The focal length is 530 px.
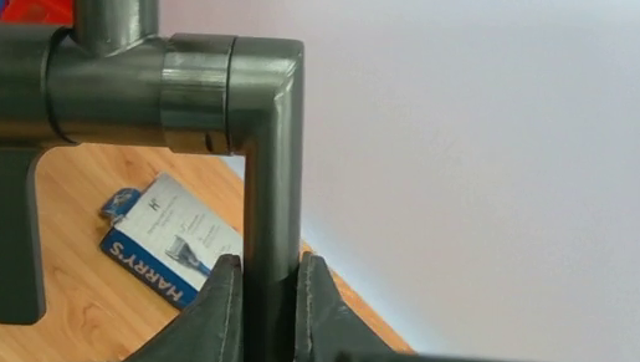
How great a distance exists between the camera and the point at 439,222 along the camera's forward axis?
0.699 metres

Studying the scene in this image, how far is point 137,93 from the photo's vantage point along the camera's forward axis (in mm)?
108

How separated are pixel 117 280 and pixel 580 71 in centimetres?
53.1

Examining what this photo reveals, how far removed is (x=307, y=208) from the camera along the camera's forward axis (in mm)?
729

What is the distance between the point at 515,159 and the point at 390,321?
0.275 meters

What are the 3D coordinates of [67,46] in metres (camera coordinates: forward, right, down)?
(0.110, -0.054, -0.029)

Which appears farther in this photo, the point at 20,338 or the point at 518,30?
the point at 518,30

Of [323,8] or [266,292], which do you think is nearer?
[266,292]

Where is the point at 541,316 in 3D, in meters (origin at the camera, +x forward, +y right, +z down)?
(0.712, 0.285, 0.176)

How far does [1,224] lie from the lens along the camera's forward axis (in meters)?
0.123

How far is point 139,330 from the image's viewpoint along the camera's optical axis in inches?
16.65

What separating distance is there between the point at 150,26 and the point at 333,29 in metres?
0.561

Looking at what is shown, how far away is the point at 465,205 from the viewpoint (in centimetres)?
68.6

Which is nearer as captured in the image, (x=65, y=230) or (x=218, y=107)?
(x=218, y=107)

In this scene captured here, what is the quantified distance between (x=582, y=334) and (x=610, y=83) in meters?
0.317

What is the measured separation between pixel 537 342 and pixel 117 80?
0.737 m

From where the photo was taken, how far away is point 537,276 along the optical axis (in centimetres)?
69.7

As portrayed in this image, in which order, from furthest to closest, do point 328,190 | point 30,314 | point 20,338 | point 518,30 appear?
point 328,190, point 518,30, point 20,338, point 30,314

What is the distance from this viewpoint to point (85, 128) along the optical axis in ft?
0.367

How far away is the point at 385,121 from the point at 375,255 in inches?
7.23

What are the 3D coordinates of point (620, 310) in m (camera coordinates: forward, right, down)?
(0.690, 0.371, 0.161)

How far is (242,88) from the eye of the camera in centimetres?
11.0

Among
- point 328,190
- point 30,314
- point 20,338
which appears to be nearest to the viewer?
point 30,314
